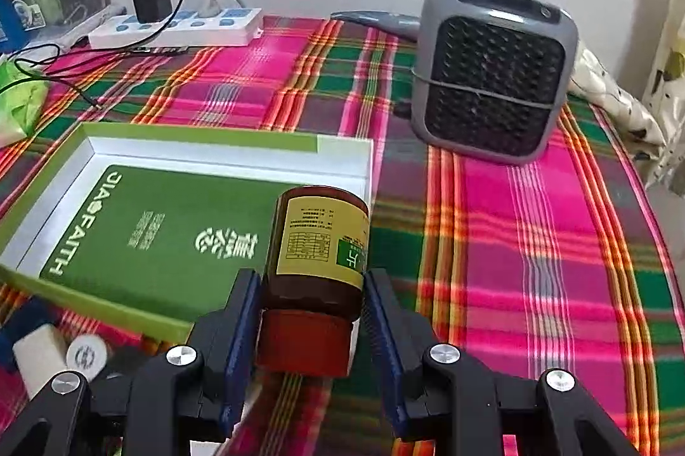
Q: how wide the brown jar at pixel <311, 288> is (cm)? No need to be exact. Digits only.
A: 3
Q: Which has the larger depth value, the brown jar at pixel <311, 288> or the grey heater at pixel <495, 56>?
A: grey heater
